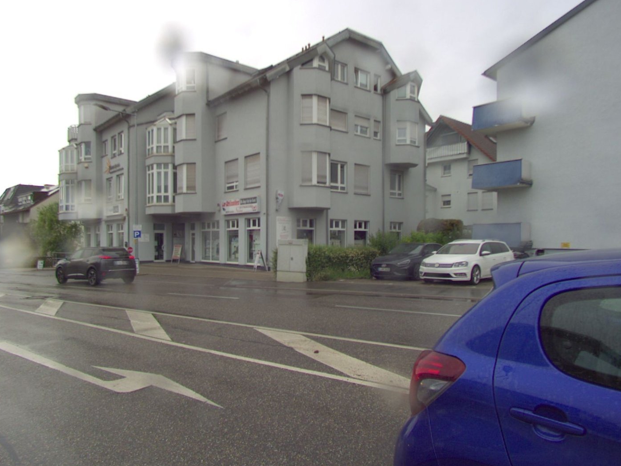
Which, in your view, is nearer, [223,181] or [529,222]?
[529,222]

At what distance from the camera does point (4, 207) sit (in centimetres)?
6654

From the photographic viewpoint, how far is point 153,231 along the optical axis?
28446 millimetres

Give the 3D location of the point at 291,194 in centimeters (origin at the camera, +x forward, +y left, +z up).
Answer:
(2248, 101, 190)

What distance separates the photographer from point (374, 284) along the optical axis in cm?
1529

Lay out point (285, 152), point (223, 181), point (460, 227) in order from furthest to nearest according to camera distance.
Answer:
point (460, 227) > point (223, 181) > point (285, 152)

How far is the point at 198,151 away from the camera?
82.4 feet

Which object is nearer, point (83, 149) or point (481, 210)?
point (83, 149)

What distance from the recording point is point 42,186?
73.0m

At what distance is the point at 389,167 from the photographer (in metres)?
28.5

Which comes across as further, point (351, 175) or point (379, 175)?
point (379, 175)

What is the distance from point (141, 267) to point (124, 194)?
13831 mm

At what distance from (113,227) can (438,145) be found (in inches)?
1174

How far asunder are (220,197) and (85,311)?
1592 cm

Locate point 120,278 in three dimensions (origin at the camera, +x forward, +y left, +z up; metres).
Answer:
(15.56, 6.94, -1.63)

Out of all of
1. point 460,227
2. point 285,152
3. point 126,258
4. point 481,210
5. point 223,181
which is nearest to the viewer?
point 126,258

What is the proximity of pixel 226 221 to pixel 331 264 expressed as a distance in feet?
31.1

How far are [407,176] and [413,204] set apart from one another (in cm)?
185

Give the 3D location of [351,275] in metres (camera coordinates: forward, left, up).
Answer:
(17.85, -1.57, -1.65)

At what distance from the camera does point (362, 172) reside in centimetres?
2689

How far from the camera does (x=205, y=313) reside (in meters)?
9.38

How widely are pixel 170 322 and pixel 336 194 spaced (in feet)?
45.0

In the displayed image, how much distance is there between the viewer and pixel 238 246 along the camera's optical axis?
23.8m
